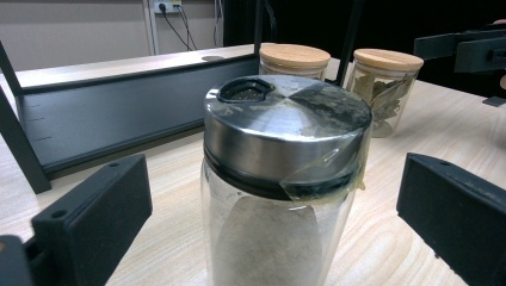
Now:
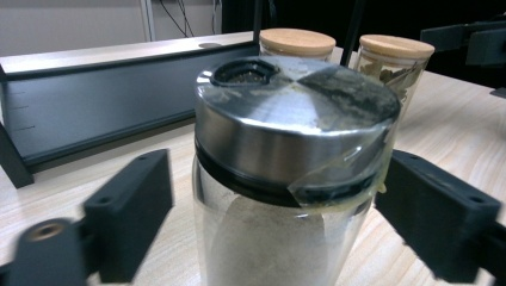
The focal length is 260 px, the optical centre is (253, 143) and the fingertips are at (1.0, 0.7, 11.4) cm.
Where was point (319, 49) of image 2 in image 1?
[314, 63]
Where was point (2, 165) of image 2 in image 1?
[24, 171]
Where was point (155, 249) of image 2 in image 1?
[163, 249]
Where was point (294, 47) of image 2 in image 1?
[291, 61]
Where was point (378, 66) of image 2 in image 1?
[371, 78]
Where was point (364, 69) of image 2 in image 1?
[358, 81]
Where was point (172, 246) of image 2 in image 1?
[180, 245]
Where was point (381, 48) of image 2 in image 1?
[373, 61]
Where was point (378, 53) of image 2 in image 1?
[371, 66]
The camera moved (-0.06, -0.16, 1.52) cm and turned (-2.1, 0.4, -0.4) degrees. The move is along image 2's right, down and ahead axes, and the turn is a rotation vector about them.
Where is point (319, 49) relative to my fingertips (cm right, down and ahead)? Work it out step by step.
In image 1: (314, 63)
Lens distortion: small
Without the rotation = (314, 63) rotated by (2.1, -0.4, 0.4) degrees = (313, 53)
Shift in x = 313 − 319 = -6 px, too small to triangulate
Estimated depth ≈ 21.8 cm
Right of the camera = (x − centre x) × depth ÷ focal length = (319 − 253) × 21.8 ÷ 260 = 5.5 cm
Down from the camera = (y − centre y) × depth ÷ focal length = (49 − 143) × 21.8 ÷ 260 = -7.9 cm
Offset = (right, down, depth) − fingertips = (5.5, -7.9, 21.8) − (1.0, 0.7, 11.4) = (4.5, -8.6, 10.4) cm
Between the fingers? no
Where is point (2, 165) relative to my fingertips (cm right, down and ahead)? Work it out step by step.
In image 1: (24, 171)
Lens distortion: small
Without the rotation = (24, 171) rotated by (2.1, -0.4, 0.4) degrees = (21, 160)
Shift in x = 21 − 2 = 19 px
Pixels from centre = 21 − 253 = -232 px
Depth = (focal length × move right − pixels from centre × move ahead) ÷ shift = (260 × (-0.06) − (-232) × 1.52) ÷ 19 = (-15.6 − (-352.64)) ÷ 19 = 337.04 ÷ 19 = 17.7 cm
Right of the camera = (x − centre x) × depth ÷ focal length = (2 − 253) × 17.7 ÷ 260 = -17.1 cm
Down from the camera = (y − centre y) × depth ÷ focal length = (165 − 143) × 17.7 ÷ 260 = 1.5 cm
Offset = (right, down, depth) − fingertips = (-17.1, 1.5, 17.7) − (1.0, 0.7, 11.4) = (-18.1, 0.8, 6.3) cm
Between the fingers? no
